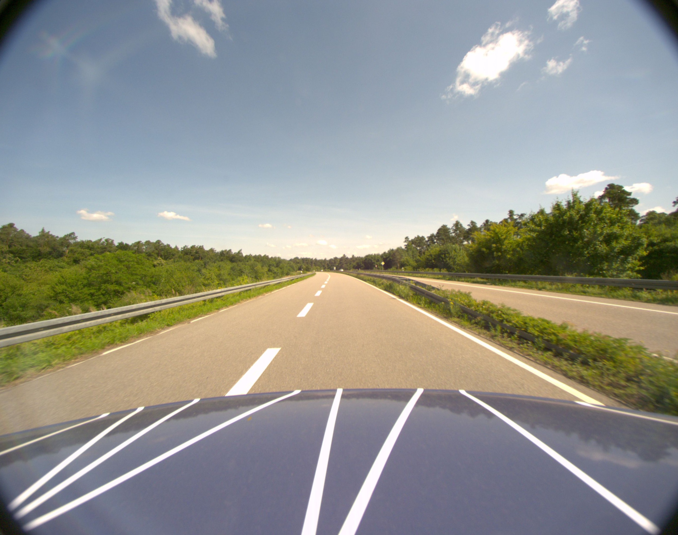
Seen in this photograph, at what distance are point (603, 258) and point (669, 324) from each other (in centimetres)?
1037

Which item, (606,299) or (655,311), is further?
(606,299)

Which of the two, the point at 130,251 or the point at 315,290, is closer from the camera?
the point at 315,290

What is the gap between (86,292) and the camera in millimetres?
33328

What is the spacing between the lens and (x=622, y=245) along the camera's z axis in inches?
510

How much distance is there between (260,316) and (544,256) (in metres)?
18.0

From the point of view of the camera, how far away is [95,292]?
112 feet

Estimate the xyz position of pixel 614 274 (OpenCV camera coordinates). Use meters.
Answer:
(16.87, 0.29, 14.65)

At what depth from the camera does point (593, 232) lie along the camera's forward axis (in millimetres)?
13263

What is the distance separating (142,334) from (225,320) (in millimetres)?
2536

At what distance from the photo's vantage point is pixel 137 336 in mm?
6007

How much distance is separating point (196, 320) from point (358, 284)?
53.8ft

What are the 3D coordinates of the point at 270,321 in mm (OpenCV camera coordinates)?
(-2286, 1690, 7814)

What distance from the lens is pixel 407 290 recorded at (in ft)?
36.3

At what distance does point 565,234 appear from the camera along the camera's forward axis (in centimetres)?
1421

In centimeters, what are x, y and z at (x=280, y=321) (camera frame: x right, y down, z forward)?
(-197, 168, 787)

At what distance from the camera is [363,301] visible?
1150cm

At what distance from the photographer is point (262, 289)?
17.5m

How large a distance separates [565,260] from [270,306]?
59.1ft

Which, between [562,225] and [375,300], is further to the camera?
[562,225]

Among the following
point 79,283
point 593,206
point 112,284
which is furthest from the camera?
point 112,284

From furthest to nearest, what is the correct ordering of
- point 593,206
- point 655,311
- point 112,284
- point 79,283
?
1. point 112,284
2. point 79,283
3. point 593,206
4. point 655,311

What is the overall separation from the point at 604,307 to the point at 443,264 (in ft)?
185
